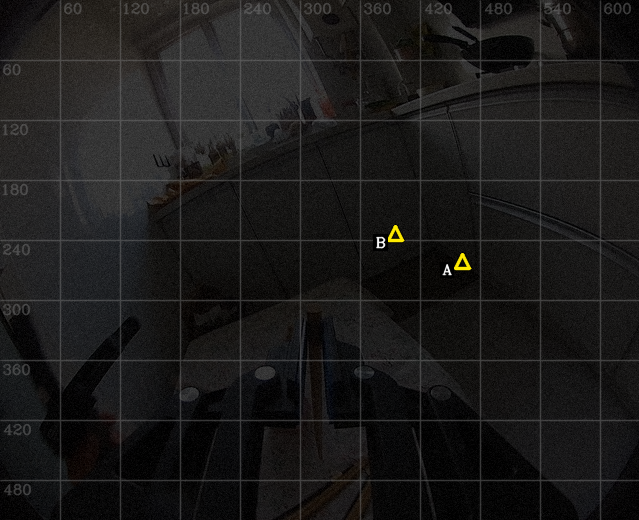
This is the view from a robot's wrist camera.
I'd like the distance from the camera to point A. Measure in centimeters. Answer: 103.5 centimeters.
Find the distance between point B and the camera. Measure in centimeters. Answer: 118.5 centimeters.
